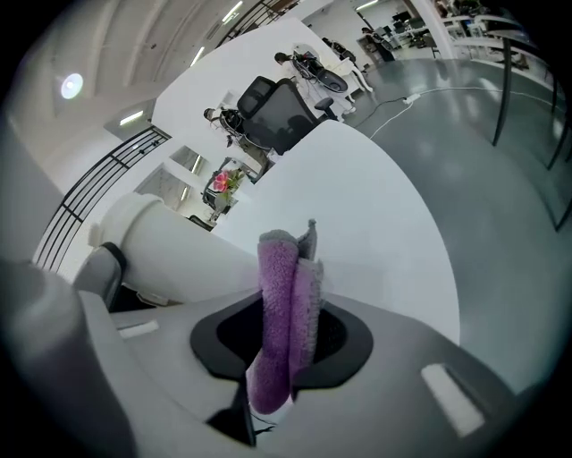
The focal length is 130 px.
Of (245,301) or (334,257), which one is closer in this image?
(245,301)

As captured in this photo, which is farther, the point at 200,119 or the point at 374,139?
the point at 200,119

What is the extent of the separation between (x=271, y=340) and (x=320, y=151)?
340mm

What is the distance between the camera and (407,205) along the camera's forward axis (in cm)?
10.3

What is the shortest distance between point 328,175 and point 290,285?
0.20 metres

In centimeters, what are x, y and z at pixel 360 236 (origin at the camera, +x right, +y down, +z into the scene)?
(7.9, 1.4, 12.9)

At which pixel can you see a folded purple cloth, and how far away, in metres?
(281, 304), 0.076 metres

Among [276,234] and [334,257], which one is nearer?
[276,234]

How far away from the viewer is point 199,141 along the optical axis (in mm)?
2922

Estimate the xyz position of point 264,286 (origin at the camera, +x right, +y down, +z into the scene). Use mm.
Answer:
(-13, 41, 81)

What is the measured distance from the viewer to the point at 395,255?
0.09 m

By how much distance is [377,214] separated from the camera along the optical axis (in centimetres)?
12.5

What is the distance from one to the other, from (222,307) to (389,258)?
0.13 m

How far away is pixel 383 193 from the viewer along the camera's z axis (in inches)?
5.07

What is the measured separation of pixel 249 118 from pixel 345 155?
1.07 meters

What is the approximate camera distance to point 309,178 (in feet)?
0.87

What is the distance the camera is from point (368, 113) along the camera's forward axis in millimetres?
1474

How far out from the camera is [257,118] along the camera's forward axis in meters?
0.90
